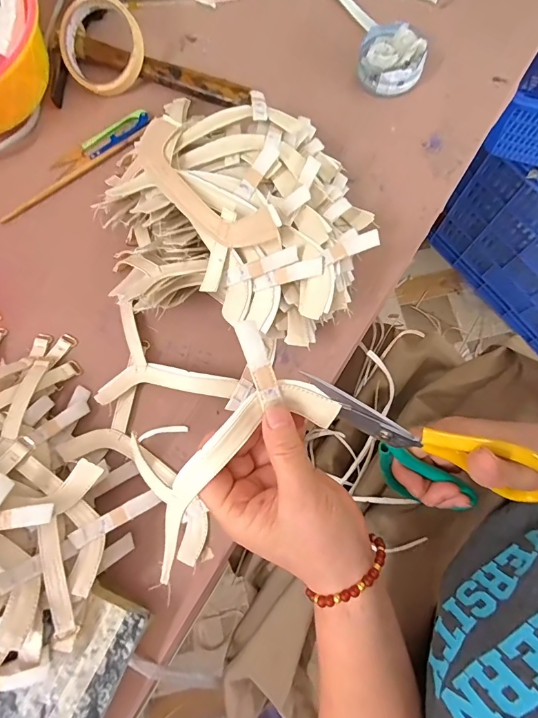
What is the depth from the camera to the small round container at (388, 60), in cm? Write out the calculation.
Opposite edges: (392, 23), (391, 97)
True span parallel to the image plane ~ 8.1 cm
Span in the image = sqrt((392 - 391)**2 + (97 - 23)**2) = 74 px
Focal length ~ 410 px
Distance from the camera = focal length * true span / span in the image = 410 * 8.1 / 74 = 44.9 cm
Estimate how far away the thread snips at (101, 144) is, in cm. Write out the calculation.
Opposite edges: (54, 168), (147, 112)
True span parallel to the image plane ~ 11.9 cm
Span in the image = sqrt((147 - 54)**2 + (168 - 112)**2) = 109 px
Distance from the camera = focal length * true span / span in the image = 410 * 11.9 / 109 = 44.8 cm
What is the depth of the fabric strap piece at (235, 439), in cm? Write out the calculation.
Opposite edges: (159, 583), (338, 405)
True span parallel to the image plane ~ 15.6 cm
Span in the image = sqrt((338 - 159)**2 + (583 - 405)**2) = 252 px
Distance from the camera = focal length * true span / span in the image = 410 * 15.6 / 252 = 25.4 cm
